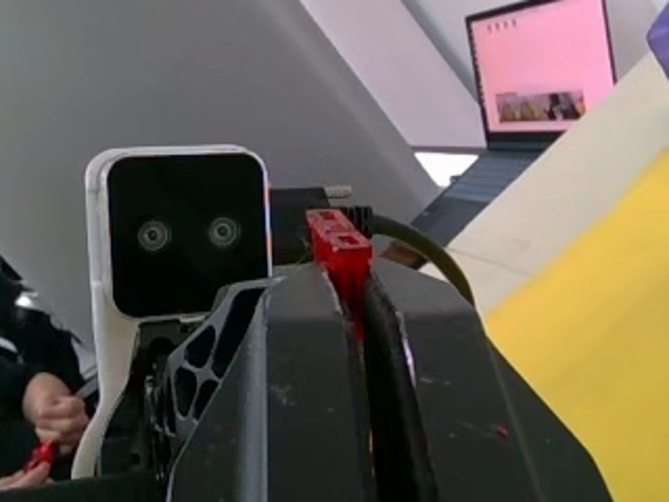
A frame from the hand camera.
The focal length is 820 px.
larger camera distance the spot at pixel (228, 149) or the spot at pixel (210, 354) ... The spot at pixel (228, 149)
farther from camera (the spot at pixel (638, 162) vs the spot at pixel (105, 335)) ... The spot at pixel (638, 162)
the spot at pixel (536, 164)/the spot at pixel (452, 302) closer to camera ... The spot at pixel (452, 302)
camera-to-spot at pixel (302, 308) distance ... 0.08 m
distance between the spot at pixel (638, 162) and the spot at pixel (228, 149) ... 0.48 m
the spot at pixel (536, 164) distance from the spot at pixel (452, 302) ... 0.66 m
